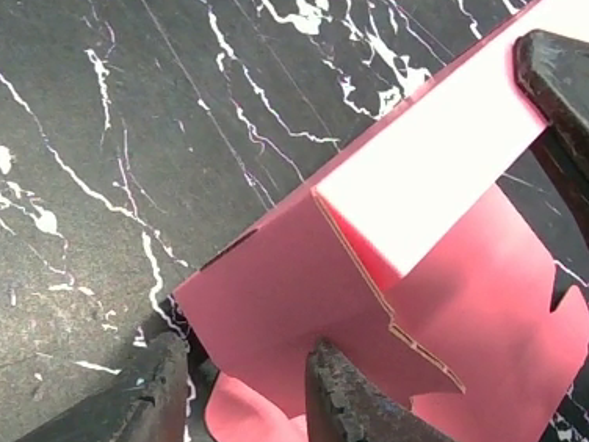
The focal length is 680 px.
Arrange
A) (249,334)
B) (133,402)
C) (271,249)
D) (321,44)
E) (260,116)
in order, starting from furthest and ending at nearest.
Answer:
1. (321,44)
2. (260,116)
3. (249,334)
4. (271,249)
5. (133,402)

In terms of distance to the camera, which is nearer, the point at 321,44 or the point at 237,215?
the point at 237,215

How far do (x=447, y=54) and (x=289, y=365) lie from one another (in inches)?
7.42

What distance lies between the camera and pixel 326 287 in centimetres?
13.7

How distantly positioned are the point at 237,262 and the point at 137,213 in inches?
2.53

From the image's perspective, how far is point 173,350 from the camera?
0.433ft

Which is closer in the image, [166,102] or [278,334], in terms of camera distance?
[278,334]

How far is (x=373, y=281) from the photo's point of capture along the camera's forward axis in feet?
0.425

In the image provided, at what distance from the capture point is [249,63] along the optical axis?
0.801 feet

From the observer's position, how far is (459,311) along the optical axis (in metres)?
0.249

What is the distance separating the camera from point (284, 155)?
0.778ft

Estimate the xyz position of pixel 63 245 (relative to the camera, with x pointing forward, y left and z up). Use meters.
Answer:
(0.185, 0.064, -0.007)

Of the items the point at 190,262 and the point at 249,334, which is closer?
the point at 249,334

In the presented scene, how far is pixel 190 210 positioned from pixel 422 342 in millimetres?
93

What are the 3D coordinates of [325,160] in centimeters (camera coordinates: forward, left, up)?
(24.6, -1.0, 2.1)

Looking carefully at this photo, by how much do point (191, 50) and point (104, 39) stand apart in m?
0.031

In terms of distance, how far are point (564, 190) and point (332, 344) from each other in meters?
0.072

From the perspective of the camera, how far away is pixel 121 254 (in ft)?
0.632

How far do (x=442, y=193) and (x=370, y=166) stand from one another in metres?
0.016

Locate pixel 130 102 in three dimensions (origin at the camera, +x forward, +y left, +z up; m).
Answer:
(0.213, 0.052, 0.037)

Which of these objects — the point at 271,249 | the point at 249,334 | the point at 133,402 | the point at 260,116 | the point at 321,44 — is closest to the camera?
the point at 133,402

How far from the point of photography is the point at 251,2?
255 mm

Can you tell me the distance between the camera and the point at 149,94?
0.218 metres
